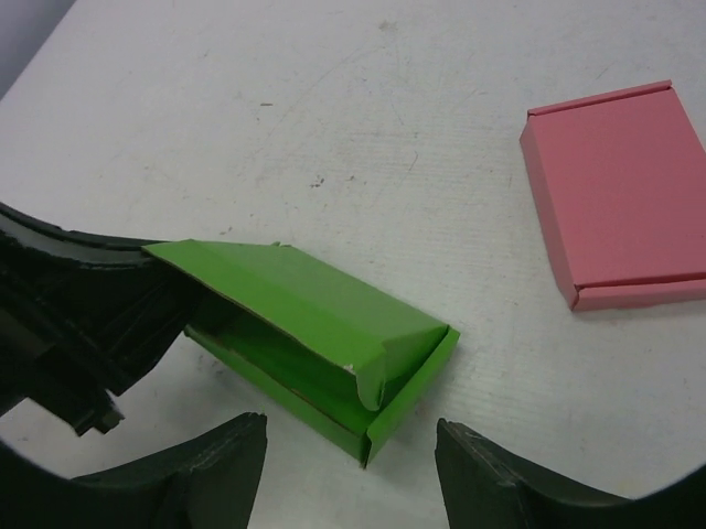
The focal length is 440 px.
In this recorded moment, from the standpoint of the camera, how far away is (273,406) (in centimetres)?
25.8

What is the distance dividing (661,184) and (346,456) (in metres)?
0.217

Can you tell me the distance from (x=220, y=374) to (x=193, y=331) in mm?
55

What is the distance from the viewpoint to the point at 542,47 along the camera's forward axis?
1.047 feet

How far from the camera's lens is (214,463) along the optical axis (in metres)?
0.087

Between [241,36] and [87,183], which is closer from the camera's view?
[87,183]

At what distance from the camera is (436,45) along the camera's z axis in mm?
354

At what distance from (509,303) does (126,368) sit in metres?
0.199

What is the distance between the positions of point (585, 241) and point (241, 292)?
0.171 m

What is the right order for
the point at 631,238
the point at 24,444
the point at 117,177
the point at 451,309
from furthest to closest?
the point at 117,177, the point at 24,444, the point at 451,309, the point at 631,238

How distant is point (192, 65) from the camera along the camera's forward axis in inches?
17.75

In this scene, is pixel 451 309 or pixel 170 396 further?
pixel 170 396

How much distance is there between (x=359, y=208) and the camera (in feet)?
0.997

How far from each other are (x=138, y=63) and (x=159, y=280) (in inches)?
15.57

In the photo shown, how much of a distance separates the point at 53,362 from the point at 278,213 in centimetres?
18.3

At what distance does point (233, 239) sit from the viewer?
0.325 m

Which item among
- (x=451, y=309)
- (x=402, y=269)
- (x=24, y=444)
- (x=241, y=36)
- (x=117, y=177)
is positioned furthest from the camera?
(x=241, y=36)

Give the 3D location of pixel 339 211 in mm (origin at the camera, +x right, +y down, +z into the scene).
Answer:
(-8, -37, 308)

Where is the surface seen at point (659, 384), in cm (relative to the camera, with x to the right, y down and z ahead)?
(14.7, 5.8, 20.5)

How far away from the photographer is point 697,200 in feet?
0.695

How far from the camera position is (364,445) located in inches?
7.08

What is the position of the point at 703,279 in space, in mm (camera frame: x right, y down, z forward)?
(165, 8, 201)

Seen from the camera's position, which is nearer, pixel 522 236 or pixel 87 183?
pixel 522 236
